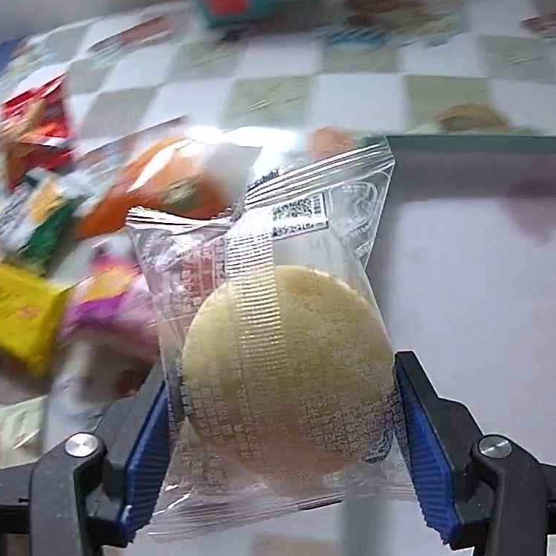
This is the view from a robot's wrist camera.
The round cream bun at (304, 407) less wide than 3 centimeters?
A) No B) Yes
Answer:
A) No
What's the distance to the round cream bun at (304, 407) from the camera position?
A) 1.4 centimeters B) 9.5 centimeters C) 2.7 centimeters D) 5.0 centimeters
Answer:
B) 9.5 centimeters
